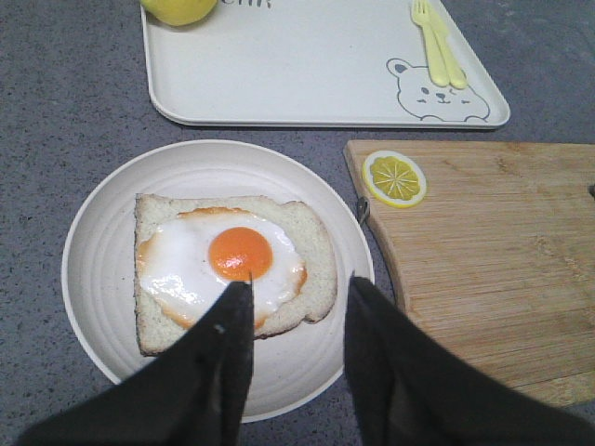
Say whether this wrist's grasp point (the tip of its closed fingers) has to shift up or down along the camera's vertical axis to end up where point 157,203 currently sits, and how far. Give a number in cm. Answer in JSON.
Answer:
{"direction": "up", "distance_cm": 3.3}

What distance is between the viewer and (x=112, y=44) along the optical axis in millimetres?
412

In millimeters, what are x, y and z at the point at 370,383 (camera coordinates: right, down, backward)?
(14, 35, -90)

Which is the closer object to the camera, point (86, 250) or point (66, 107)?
point (86, 250)

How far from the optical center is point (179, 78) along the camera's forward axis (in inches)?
16.13

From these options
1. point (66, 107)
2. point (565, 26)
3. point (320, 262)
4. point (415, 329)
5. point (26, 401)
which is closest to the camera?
point (415, 329)

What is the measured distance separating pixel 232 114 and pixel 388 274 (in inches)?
7.48

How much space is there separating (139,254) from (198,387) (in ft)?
0.764

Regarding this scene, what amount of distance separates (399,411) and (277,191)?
292 millimetres

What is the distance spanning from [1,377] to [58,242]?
0.085 meters

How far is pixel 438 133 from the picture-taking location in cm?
46.8

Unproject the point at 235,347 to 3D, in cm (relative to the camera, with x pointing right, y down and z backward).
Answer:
(-1.2, 2.7, -8.6)

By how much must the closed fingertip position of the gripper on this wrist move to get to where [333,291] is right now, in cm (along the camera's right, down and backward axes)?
(2.4, 2.7, -19.7)

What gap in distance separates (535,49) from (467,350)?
1.614 ft

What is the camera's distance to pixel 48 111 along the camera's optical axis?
0.353 metres

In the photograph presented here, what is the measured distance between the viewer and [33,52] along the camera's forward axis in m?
0.382

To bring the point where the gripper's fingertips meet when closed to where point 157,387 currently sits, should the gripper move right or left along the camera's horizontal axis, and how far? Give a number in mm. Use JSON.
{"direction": "left", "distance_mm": 19}

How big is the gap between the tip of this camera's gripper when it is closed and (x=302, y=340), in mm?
196

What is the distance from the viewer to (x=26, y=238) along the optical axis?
0.295 meters

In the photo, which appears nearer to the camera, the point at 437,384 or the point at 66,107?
the point at 437,384

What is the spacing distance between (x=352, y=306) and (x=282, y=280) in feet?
0.657

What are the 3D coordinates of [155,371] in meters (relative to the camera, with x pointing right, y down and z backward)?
(-0.022, 0.026, -0.071)

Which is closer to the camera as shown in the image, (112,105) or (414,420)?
(414,420)

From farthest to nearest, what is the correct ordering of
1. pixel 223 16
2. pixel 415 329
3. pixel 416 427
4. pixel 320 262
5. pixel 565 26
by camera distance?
pixel 565 26, pixel 223 16, pixel 320 262, pixel 415 329, pixel 416 427

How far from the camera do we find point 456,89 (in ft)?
1.695

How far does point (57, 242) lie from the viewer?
0.299 m

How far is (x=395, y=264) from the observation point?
0.343 m
